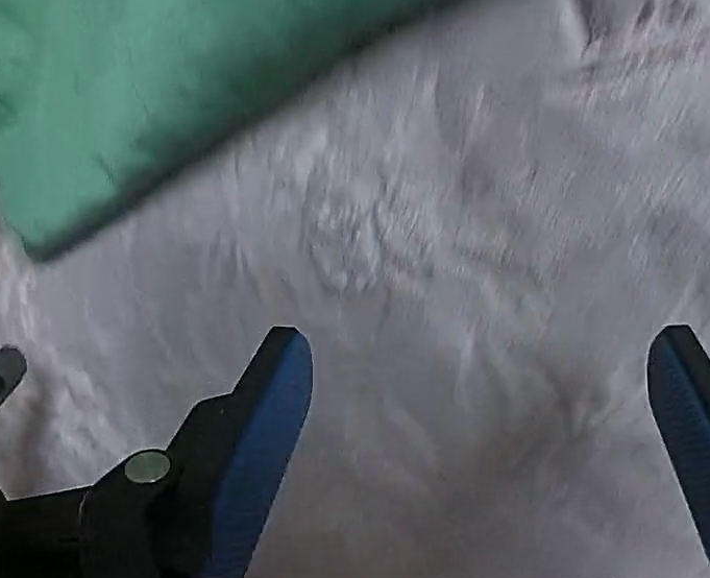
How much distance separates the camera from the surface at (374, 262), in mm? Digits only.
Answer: 189
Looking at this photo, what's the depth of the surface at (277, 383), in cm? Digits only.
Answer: 11.0
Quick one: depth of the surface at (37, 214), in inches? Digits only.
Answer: 12.2
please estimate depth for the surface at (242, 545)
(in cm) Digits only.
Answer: 8.7
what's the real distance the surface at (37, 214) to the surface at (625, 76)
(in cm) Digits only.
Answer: 29.3
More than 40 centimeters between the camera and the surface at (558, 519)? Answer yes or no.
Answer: no
